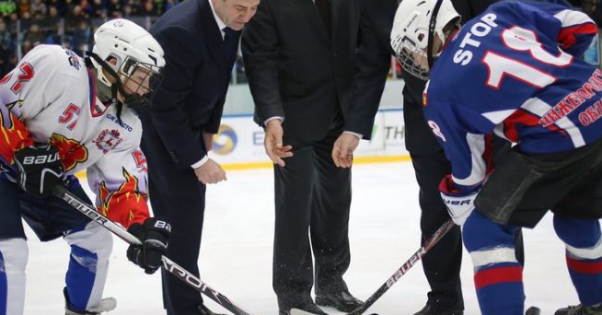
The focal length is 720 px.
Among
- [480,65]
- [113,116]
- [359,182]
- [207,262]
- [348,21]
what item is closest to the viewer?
[480,65]

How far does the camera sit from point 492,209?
2.19 m

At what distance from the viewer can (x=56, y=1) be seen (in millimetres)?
12100

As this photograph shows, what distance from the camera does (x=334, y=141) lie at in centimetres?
320

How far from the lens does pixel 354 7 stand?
10.2 feet

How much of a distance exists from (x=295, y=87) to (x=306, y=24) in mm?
266

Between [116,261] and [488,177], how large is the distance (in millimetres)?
2606

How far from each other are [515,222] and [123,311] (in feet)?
5.91

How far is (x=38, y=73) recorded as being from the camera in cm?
229

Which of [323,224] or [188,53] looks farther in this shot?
[323,224]

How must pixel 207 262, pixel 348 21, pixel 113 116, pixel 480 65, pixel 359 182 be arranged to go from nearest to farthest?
pixel 480 65 < pixel 113 116 < pixel 348 21 < pixel 207 262 < pixel 359 182

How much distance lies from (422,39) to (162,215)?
1176 millimetres

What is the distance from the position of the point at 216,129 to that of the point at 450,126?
106 cm

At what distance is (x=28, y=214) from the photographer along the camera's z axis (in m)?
2.53

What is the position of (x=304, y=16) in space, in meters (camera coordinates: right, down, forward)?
(0.01, -0.59, 3.01)

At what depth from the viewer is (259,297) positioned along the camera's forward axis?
11.0 feet

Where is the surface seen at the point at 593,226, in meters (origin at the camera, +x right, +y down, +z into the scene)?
(0.99, 0.23, 2.47)

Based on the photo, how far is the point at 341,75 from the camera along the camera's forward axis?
309 cm

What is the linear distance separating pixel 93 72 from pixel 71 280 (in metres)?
0.76

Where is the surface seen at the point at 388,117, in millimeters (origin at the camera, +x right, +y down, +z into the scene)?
(1094, -499, 9044)

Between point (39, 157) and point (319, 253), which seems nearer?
point (39, 157)

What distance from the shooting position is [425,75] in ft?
8.00

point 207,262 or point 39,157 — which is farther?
point 207,262
